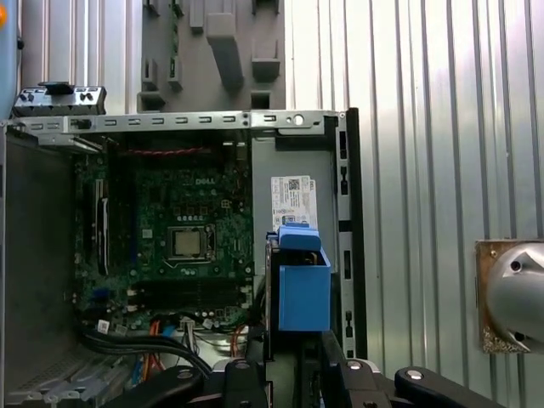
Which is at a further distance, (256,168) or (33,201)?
(33,201)

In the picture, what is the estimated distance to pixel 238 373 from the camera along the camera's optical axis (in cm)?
10.4

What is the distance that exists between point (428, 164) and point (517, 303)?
8.39 inches

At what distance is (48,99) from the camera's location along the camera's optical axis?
1.146 feet

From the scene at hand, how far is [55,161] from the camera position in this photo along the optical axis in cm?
42.3

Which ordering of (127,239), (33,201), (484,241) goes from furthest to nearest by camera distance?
(484,241) > (127,239) > (33,201)

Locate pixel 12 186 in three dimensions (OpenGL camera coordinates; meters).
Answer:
(-0.268, 0.022, -0.342)

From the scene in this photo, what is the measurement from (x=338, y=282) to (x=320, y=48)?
0.36 m

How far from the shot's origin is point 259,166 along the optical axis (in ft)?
1.06

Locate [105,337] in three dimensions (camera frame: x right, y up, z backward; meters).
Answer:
(-0.190, -0.148, -0.381)

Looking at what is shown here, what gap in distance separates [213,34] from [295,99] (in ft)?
0.58

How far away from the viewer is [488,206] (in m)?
0.48

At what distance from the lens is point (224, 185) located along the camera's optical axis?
18.20 inches

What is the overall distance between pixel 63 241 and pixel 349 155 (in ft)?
1.23

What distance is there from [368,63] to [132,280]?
0.46m

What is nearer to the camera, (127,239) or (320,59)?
(127,239)

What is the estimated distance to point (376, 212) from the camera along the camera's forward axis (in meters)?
0.48

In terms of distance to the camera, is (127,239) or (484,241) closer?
(127,239)

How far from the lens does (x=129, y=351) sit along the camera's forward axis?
381 millimetres

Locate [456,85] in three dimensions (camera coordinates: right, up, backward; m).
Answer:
(0.274, 0.182, -0.494)

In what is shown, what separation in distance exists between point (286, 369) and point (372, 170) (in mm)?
396

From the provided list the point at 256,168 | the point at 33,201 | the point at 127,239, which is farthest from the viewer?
the point at 127,239

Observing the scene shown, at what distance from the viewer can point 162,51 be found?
18.90 inches
